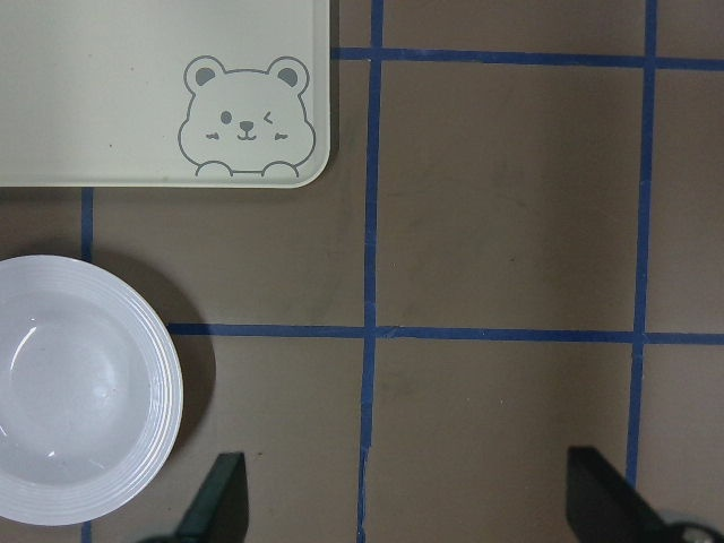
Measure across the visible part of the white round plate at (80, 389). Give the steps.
True span ≈ 21.1 cm
Edge pixels: (91, 265), (91, 519)
Span in the image = 519 - 265 = 254 px
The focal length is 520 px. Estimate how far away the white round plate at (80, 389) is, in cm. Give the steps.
Distance from the camera = focal length * true span / span in the image = 520 * 21.1 / 254 = 43.2 cm
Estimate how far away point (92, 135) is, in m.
0.440
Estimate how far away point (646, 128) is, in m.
0.449
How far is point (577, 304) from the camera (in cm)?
45.5
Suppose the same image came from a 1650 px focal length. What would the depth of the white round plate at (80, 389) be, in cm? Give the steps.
Distance from the camera = focal length * true span / span in the image = 1650 * 21.1 / 254 = 137.1 cm
